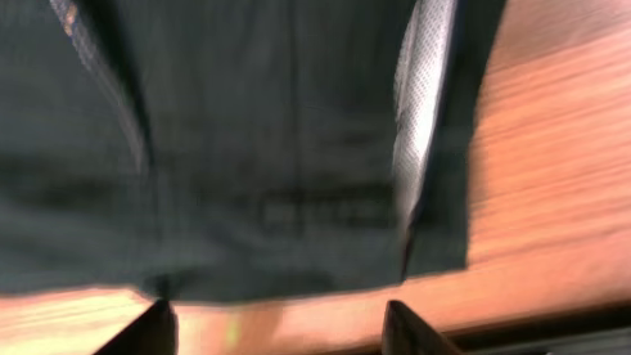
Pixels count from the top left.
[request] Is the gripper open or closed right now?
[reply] The gripper is open, with its two dark fingertips apart.
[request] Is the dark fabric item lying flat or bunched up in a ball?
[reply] Lying mostly flat
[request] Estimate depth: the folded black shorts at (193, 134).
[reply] 20.4 centimetres.
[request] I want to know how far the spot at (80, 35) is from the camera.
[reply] 16.7 centimetres.
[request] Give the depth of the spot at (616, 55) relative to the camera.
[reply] 18.0 centimetres.
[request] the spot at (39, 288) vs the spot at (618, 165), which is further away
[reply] The spot at (39, 288).
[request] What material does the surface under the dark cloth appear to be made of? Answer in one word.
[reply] Wood
